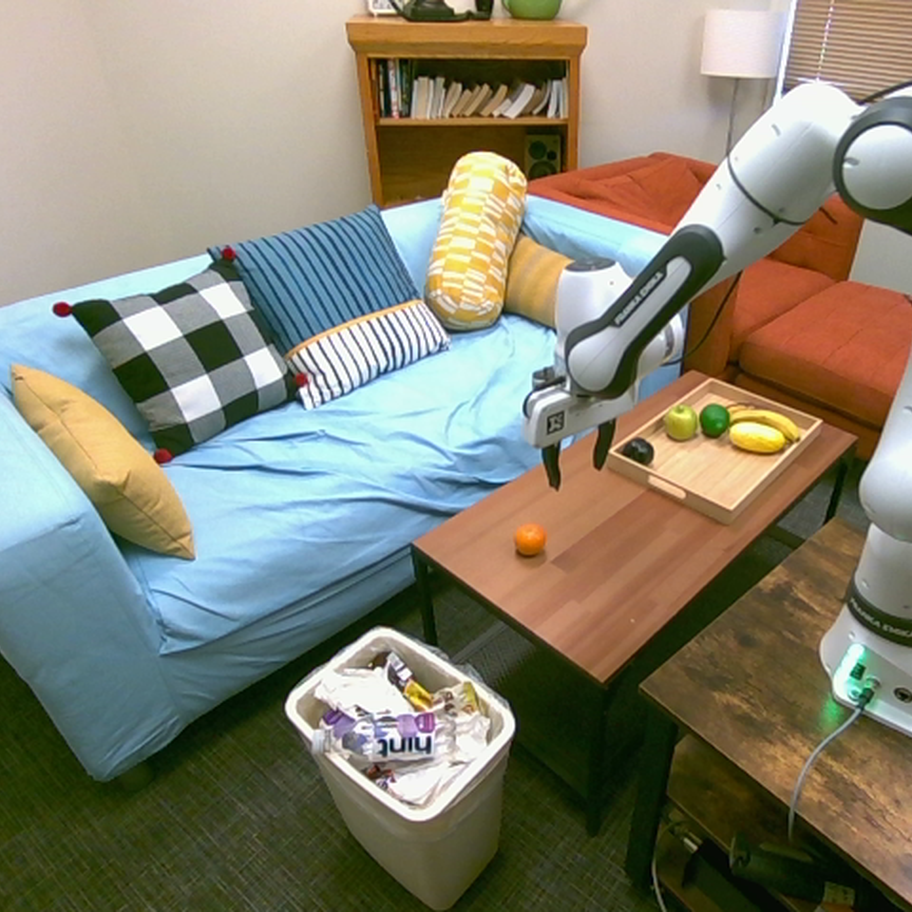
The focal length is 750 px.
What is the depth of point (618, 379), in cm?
90.5
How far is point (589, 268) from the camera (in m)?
0.978
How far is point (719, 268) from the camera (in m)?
0.812
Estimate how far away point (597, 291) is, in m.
0.979
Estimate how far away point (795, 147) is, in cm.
72.7
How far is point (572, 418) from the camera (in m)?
1.096
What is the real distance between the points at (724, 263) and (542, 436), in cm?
37.7
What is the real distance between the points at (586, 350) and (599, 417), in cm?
24.0
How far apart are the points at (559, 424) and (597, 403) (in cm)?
7.2
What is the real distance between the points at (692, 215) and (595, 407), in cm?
37.1
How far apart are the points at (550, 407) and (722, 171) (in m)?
0.395
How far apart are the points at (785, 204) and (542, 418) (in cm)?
43.6
